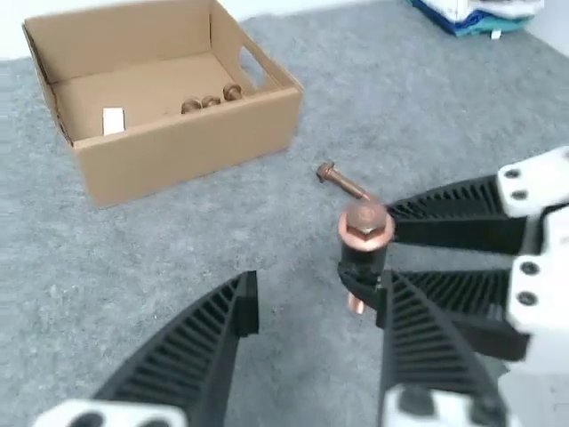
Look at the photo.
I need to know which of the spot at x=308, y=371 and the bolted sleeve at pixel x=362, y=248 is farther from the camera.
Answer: The spot at x=308, y=371.
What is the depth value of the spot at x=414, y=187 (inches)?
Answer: 15.4 inches.
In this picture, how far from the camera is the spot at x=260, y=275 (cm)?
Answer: 30.9 centimeters.
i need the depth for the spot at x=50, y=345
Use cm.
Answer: 25.8 centimeters.
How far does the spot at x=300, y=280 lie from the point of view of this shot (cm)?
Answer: 31.1 centimeters.
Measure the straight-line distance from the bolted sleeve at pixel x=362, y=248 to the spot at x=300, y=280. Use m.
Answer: 0.166 meters.
